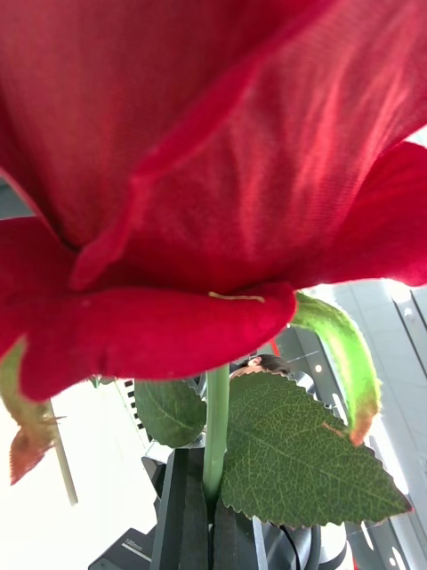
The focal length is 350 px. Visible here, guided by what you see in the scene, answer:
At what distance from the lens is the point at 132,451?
30.77 inches

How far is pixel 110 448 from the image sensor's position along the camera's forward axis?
742mm

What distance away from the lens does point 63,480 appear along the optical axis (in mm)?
546

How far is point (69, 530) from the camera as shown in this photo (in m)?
0.518

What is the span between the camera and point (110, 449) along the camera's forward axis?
29.13 inches

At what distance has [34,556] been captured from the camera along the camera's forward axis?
1.421 ft

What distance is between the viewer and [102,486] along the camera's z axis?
653 millimetres

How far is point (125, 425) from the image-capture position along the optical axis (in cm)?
79.0

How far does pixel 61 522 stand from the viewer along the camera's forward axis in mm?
508

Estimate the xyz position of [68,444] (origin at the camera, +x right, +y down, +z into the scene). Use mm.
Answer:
(-242, 271, 588)
